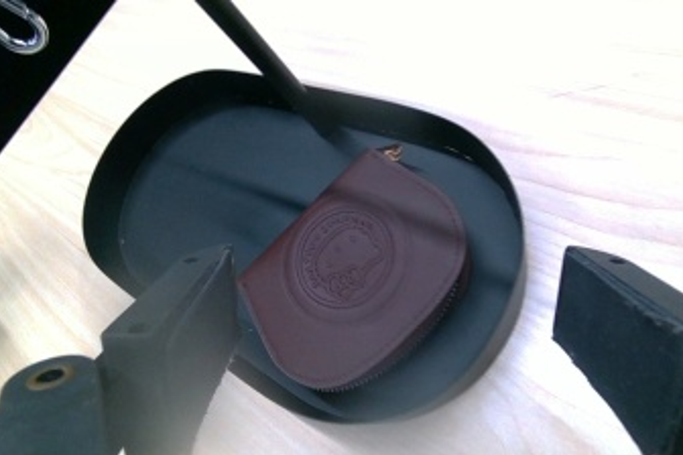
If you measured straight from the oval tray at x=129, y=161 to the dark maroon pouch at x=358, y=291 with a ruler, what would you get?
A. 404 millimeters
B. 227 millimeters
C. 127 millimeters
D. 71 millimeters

B

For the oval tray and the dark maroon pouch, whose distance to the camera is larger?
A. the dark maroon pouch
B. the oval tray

B

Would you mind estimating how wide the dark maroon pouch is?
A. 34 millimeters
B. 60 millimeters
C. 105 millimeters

C

